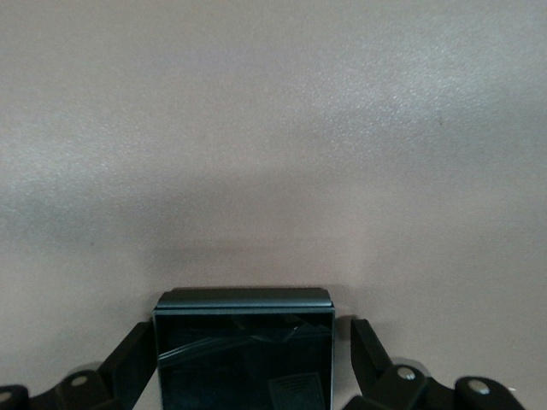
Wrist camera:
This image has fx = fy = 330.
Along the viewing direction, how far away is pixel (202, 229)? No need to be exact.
roughly 5 inches
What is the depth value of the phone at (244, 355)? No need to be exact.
roughly 5 inches
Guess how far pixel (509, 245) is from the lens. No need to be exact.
roughly 6 inches
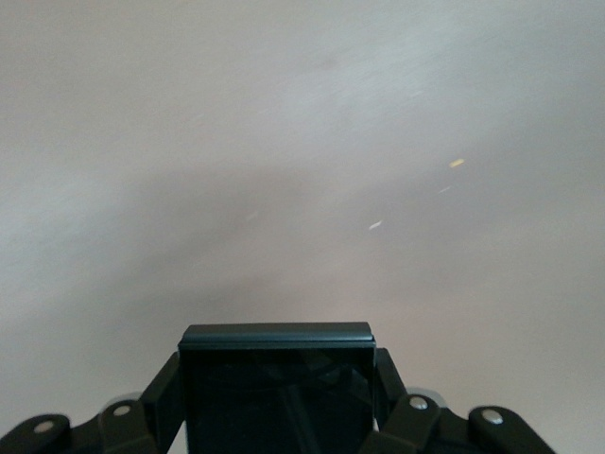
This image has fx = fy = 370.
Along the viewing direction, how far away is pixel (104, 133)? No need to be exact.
roughly 10 inches
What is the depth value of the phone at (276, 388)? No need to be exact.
roughly 5 inches
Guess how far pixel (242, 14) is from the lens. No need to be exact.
roughly 10 inches
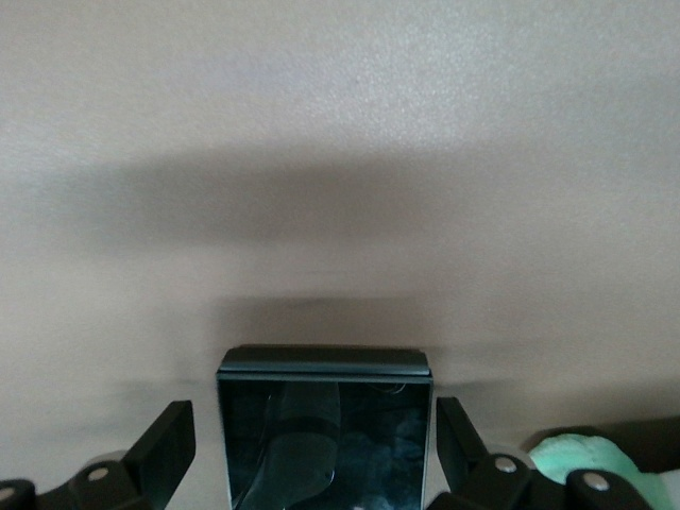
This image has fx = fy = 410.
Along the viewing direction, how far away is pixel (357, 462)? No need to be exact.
roughly 6 inches
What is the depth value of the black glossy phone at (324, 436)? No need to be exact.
roughly 6 inches
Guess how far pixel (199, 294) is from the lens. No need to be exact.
roughly 6 inches
